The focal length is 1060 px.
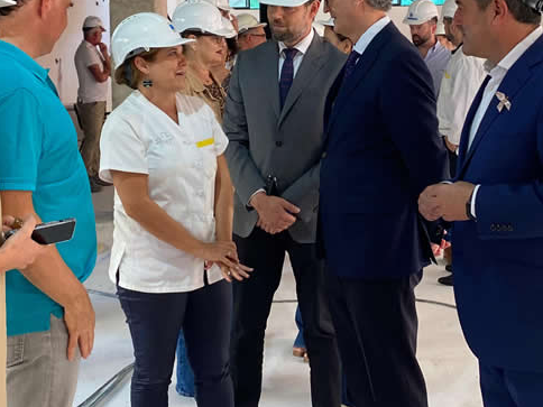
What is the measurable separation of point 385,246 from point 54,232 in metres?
1.24

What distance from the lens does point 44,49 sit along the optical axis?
302 centimetres

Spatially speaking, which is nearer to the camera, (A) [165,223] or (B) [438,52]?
(A) [165,223]

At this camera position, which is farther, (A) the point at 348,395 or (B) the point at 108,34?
(B) the point at 108,34

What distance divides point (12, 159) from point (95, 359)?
3363mm

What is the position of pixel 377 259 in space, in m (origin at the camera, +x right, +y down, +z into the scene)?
(0.34, 0.18, 3.37)

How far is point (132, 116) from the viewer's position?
3.63 meters

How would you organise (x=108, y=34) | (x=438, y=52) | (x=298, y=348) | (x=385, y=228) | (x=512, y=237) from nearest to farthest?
1. (x=512, y=237)
2. (x=385, y=228)
3. (x=298, y=348)
4. (x=438, y=52)
5. (x=108, y=34)

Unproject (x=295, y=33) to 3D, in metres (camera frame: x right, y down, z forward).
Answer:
(0.10, -0.69, 4.32)

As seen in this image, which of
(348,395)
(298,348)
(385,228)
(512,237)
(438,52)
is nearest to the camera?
(512,237)

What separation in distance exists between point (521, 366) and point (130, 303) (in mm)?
1526

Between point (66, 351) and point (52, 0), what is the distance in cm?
98

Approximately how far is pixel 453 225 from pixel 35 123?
1.14 metres

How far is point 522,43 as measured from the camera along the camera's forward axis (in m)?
2.72

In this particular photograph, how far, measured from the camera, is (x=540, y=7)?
9.02ft

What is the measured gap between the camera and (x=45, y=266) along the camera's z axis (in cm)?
276

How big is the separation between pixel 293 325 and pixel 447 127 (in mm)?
1657

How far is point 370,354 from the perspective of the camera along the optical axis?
135 inches

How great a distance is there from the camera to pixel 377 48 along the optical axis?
339 centimetres

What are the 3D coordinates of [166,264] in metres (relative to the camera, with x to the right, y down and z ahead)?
(-0.35, 0.21, 3.62)

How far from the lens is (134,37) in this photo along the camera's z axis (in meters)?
3.63

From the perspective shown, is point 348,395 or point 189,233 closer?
point 189,233

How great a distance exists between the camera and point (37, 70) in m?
2.88
